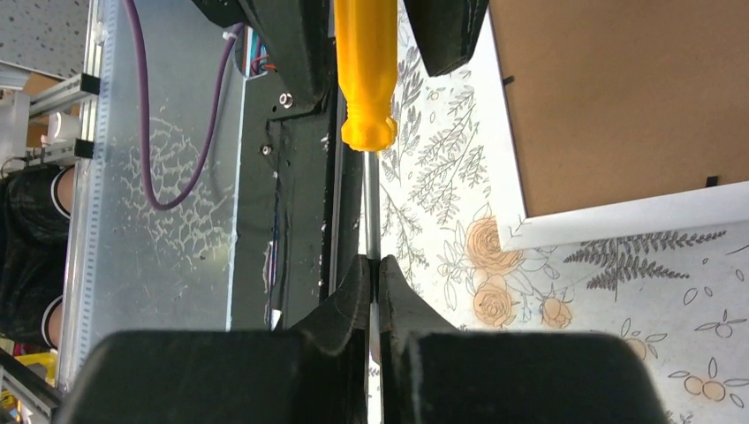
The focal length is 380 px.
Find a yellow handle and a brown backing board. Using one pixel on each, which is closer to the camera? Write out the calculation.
Yellow handle: pixel (365, 17), depth ≈ 9.7 cm
Brown backing board: pixel (628, 94), depth ≈ 20.6 cm
Depths: 9.7 < 20.6
Closer: yellow handle
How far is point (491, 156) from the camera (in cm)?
24.2
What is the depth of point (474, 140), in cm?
27.4
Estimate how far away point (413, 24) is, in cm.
10.5
